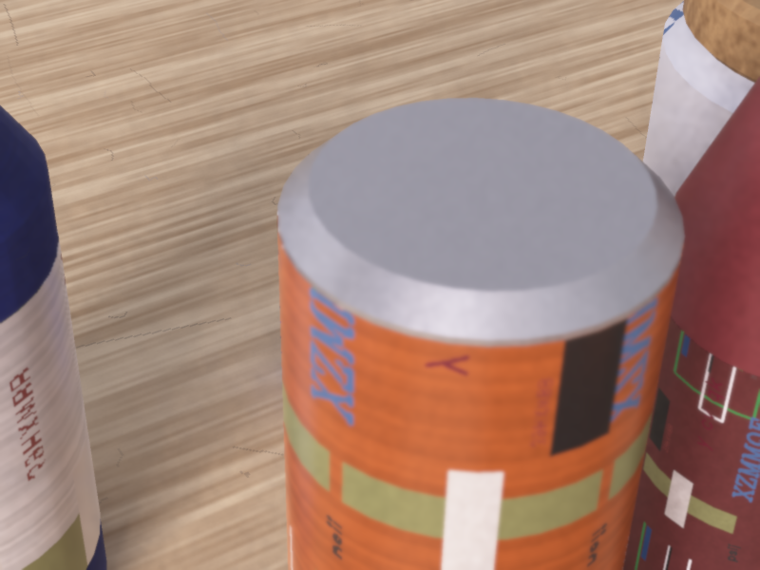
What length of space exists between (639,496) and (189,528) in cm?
10.5

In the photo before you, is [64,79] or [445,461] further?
[64,79]

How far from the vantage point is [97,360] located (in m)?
0.355

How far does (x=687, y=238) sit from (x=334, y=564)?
0.259ft

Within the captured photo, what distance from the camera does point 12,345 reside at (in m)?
0.234

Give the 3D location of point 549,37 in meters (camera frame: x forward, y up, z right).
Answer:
(0.501, 0.089, 0.061)

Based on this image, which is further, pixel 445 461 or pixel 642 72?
pixel 642 72

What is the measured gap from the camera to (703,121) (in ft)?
0.930

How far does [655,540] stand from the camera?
0.848 ft

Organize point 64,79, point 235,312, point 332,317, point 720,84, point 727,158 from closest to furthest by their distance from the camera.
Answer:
1. point 332,317
2. point 727,158
3. point 720,84
4. point 235,312
5. point 64,79

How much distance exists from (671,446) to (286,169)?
0.210 metres

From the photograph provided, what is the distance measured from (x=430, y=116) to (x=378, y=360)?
0.138ft

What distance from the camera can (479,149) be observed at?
18.7 cm

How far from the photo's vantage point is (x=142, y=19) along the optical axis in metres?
0.506

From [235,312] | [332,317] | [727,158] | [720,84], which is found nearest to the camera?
[332,317]

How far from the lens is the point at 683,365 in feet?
0.768

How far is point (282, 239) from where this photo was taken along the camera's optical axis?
0.579 feet

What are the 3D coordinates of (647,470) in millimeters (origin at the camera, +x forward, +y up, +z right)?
(254, -34, 49)

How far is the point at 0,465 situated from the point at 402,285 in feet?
0.364

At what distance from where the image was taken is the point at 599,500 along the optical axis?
7.33 inches

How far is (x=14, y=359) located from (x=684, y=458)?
0.117 metres

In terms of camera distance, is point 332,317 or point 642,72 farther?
point 642,72

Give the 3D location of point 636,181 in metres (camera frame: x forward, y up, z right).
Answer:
(0.181, 0.013, 0.033)
